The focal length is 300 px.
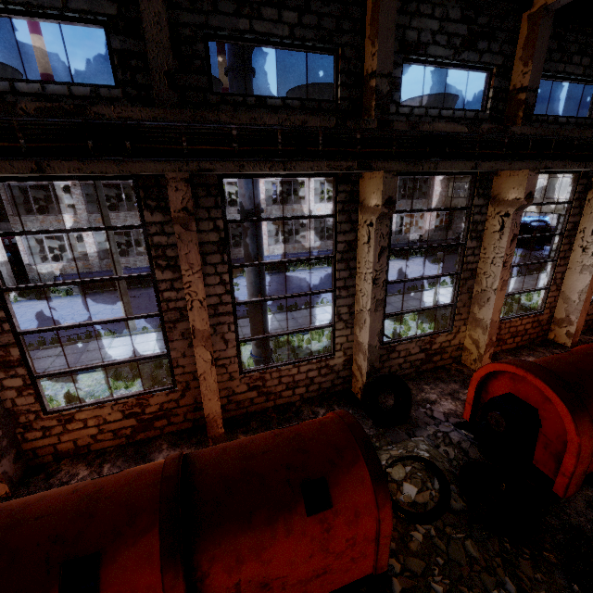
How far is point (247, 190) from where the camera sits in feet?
25.2

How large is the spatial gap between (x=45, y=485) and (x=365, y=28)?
12321 mm

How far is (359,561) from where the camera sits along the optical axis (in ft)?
15.4

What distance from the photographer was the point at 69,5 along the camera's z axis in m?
4.97

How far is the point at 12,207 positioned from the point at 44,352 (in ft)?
46.7

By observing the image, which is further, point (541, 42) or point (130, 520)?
point (541, 42)

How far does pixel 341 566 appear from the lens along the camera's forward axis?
4.58 metres

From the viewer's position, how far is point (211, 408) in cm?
728

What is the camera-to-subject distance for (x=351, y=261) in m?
8.18

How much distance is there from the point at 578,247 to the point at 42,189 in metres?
35.9

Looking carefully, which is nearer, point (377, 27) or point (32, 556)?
point (32, 556)

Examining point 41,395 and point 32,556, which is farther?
point 41,395

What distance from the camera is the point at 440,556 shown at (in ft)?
16.5

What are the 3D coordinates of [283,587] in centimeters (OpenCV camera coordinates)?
(-19, 420, 428)

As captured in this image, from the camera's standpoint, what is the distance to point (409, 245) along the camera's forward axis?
2958 cm

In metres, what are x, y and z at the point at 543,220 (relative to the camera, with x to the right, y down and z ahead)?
(25.65, -7.84, 30.80)

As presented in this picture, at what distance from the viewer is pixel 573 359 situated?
7.05 m

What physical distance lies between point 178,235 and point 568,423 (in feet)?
27.6

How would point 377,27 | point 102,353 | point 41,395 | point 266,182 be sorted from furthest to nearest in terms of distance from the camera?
1. point 266,182
2. point 102,353
3. point 41,395
4. point 377,27

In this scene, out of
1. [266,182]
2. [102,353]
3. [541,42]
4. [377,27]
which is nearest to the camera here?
[377,27]

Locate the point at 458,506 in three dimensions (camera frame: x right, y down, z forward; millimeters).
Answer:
(3057, 3968, 5605)

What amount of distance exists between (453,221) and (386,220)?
30758 mm

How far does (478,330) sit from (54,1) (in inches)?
507
